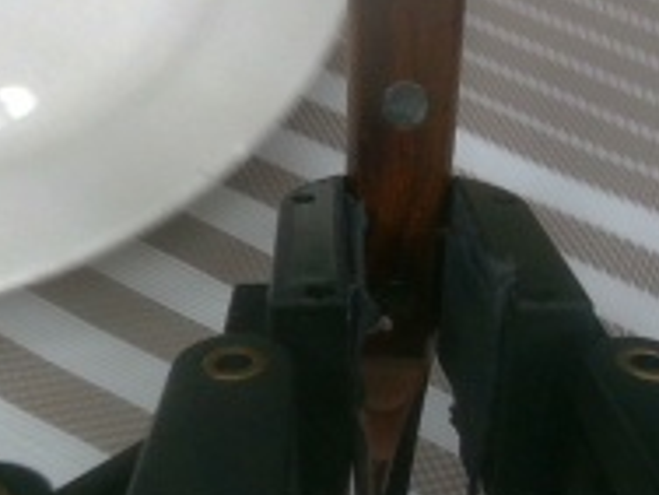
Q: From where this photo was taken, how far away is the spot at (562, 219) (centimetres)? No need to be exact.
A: 19 cm
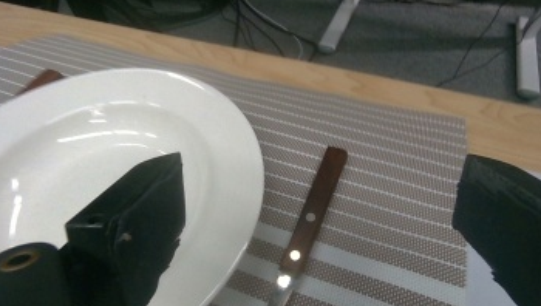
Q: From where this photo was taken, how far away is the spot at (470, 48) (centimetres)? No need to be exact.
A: 132 cm
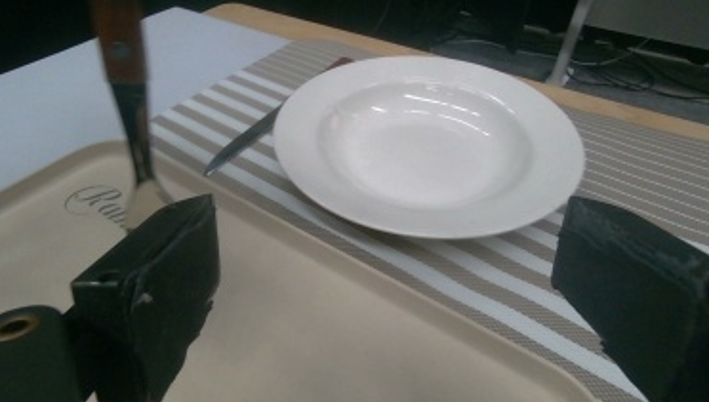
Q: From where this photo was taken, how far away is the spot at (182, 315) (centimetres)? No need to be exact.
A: 7 cm
